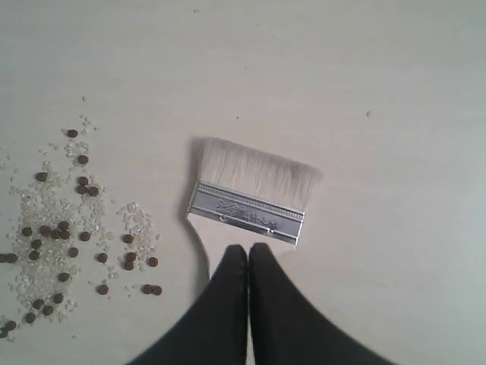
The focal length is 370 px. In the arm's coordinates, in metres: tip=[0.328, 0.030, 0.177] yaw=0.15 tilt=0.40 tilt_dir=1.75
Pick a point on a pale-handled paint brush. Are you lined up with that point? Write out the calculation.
Pale-handled paint brush: pixel (250, 198)
Going straight down, the gripper lands at: (241, 219)
Offset right in the image ≈ 0.008 m
Offset up in the image ≈ 0.018 m
Image right, in the arm's axes = (cos(yaw), sin(yaw)) = (cos(0.15), sin(0.15)) = (0.989, 0.149)
Image up, in the arm's axes = (-sin(yaw), cos(yaw)) = (-0.149, 0.989)
Move = offset right × image right + offset up × image up = 0.008 × (0.989, 0.149) + 0.018 × (-0.149, 0.989) = (0.005, 0.019) m
Target = tip + move = (0.328, 0.030) + (0.005, 0.019) = (0.333, 0.049) m
Length of the move = √(0.005² + 0.019²) = 0.01965 m
Lined up (within 0.02 m)? 0.01965 < 0.02, so yes
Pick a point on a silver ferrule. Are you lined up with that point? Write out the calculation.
Silver ferrule: pixel (213, 201)
Going straight down, the gripper lands at: (241, 219)
Offset right in the image ≈ -0.023 m
Offset up in the image ≈ 0.015 m
Image right, in the arm's axes = (cos(yaw), sin(yaw)) = (cos(0.15), sin(0.15)) = (0.989, 0.149)
Image up, in the arm's axes = (-sin(yaw), cos(yaw)) = (-0.149, 0.989)
Move = offset right × image right + offset up × image up = -0.023 × (0.989, 0.149) + 0.015 × (-0.149, 0.989) = (-0.025, 0.011) m
Target = tip + move = (0.328, 0.030) + (-0.025, 0.011) = (0.303, 0.041) m
Length of the move = √((-0.025)² + 0.011²) = 0.027 m
Lined up (within 0.02 m)? 0.027 ≥ 0.02, so no
